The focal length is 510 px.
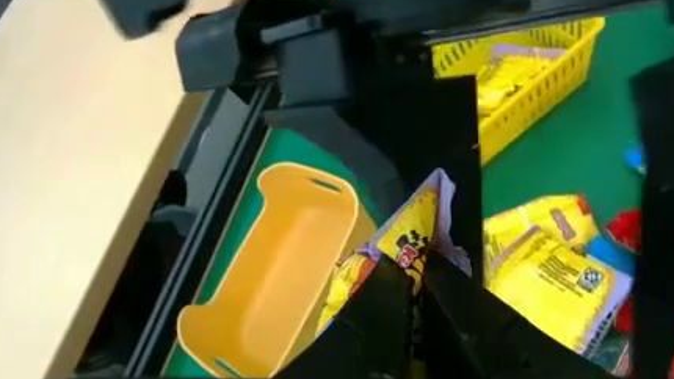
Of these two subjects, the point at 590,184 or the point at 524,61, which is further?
the point at 524,61

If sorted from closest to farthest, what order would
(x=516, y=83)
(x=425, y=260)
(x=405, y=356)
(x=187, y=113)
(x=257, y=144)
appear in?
(x=405, y=356) < (x=425, y=260) < (x=516, y=83) < (x=257, y=144) < (x=187, y=113)

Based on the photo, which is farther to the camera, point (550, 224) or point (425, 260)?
point (550, 224)

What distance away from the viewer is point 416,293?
8.8 cm

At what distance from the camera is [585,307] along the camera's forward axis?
271 millimetres

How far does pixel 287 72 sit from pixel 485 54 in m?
0.325

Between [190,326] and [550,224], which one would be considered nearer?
[550,224]

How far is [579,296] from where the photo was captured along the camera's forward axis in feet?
0.900

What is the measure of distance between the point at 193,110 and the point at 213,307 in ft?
0.891

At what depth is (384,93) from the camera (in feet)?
0.407

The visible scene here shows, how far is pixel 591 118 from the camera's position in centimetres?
34.7

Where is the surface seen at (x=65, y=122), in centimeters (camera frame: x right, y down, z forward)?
(-37.4, -9.2, 69.9)

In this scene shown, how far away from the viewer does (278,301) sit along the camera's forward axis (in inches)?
15.89

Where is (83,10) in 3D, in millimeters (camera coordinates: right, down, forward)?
(-429, -304, 861)

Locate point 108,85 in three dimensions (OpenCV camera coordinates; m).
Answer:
(-0.307, -0.140, 0.685)

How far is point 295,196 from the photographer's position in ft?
1.357

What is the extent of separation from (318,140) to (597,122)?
285 millimetres

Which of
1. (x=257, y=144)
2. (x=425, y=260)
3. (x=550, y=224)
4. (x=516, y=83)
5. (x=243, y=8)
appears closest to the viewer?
(x=425, y=260)

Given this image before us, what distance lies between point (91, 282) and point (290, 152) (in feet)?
0.795

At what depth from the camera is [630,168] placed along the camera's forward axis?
0.319 metres

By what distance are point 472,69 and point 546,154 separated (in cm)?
10.3

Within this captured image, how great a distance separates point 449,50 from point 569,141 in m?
0.122

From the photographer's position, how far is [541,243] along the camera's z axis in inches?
12.06
